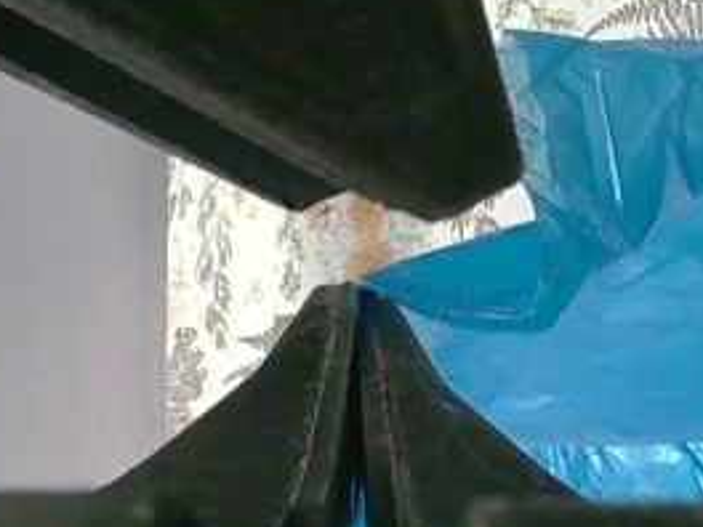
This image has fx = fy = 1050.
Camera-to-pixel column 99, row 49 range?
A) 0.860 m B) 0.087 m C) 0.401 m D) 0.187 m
B) 0.087 m

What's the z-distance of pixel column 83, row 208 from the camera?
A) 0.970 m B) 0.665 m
B) 0.665 m

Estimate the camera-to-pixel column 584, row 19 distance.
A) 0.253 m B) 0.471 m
B) 0.471 m

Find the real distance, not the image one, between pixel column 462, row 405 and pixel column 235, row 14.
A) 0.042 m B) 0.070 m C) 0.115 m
A) 0.042 m

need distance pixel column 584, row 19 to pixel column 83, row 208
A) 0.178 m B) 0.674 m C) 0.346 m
C) 0.346 m

